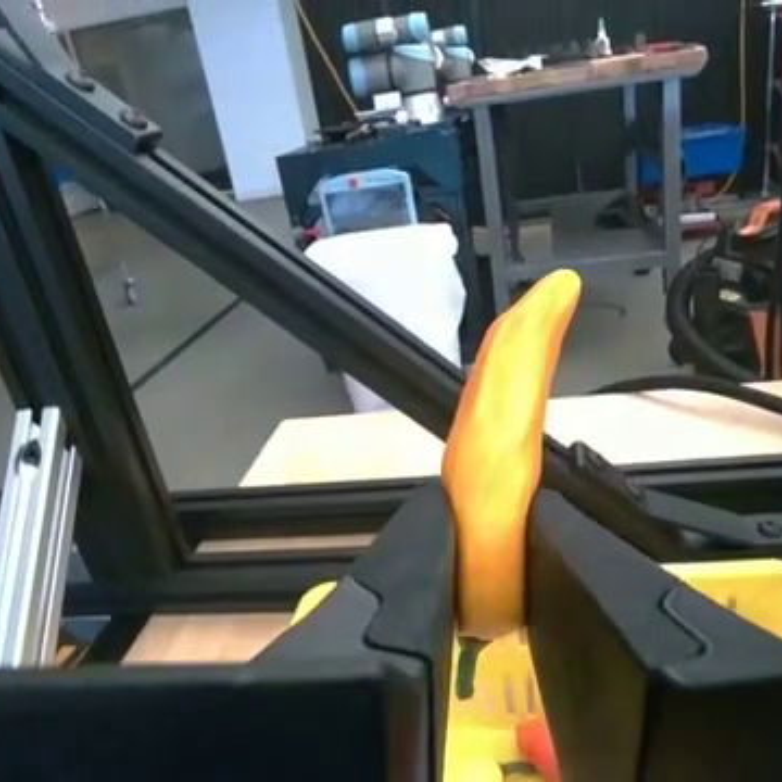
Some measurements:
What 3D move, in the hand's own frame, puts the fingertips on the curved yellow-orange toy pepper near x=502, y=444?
right: 0.0 inches; up: 0.5 inches; back: 0.2 inches
